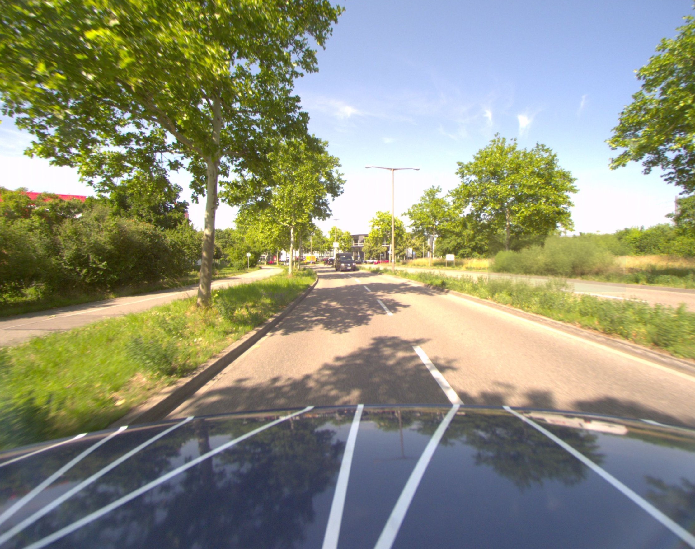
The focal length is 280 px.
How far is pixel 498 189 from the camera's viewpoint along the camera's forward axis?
21547 millimetres

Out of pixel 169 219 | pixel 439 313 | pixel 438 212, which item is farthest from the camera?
pixel 438 212

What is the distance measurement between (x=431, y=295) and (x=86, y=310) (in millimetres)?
12881

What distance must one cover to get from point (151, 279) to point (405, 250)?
5713 centimetres

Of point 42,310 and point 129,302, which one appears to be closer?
point 42,310

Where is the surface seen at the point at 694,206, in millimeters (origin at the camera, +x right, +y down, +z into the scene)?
(29845, -5780, 22503)

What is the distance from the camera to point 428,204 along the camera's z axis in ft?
117

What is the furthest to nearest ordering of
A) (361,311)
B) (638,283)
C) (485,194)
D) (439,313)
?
(485,194)
(638,283)
(361,311)
(439,313)

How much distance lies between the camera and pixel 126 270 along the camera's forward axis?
1401 cm

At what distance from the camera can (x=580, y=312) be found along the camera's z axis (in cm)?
613

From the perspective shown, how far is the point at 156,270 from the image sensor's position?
15.8 m

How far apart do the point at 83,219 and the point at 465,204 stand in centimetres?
2457

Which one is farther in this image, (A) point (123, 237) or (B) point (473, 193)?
(B) point (473, 193)

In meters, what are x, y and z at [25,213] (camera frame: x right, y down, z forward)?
(-12.41, -2.39, 11.56)

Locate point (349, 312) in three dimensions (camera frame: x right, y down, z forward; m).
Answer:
(0.14, 1.22, 9.19)

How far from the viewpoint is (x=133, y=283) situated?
14.9m

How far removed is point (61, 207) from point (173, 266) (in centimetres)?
678

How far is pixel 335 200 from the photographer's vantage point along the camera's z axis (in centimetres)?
2478

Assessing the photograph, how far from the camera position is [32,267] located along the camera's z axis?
31.6 feet

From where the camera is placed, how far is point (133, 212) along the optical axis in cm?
2386

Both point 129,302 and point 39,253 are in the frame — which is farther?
point 129,302

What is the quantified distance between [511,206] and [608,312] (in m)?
19.5

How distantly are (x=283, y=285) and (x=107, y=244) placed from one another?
7447 mm
